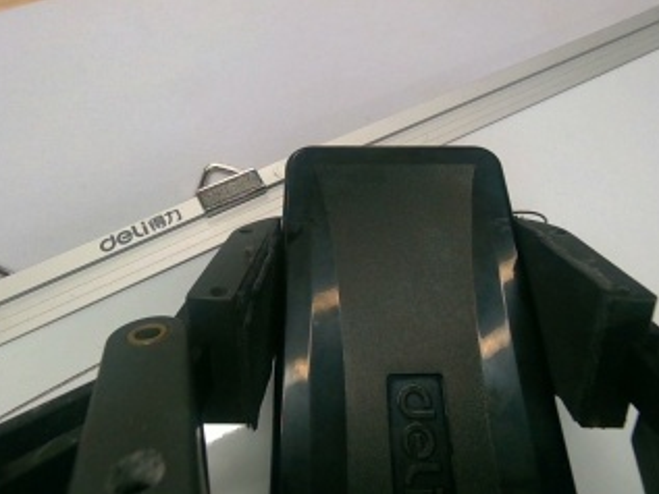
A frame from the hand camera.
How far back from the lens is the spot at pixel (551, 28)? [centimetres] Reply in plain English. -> The z-distance from the camera to the spot at pixel (551, 28) is 17.9 centimetres.
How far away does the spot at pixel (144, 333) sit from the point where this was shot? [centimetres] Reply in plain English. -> From the viewpoint of this photo, the spot at pixel (144, 333) is 6.4 centimetres away.
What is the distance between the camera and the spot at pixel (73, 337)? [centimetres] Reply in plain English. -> Relative to the camera, the spot at pixel (73, 337) sits at a depth of 10.9 centimetres.
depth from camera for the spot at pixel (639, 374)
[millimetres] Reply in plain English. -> The distance from the camera to the spot at pixel (639, 374) is 59 millimetres.
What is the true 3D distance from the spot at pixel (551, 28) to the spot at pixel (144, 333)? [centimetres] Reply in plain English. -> The spot at pixel (551, 28) and the spot at pixel (144, 333) sit about 19.3 centimetres from each other.
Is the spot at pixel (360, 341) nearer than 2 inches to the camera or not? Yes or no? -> no
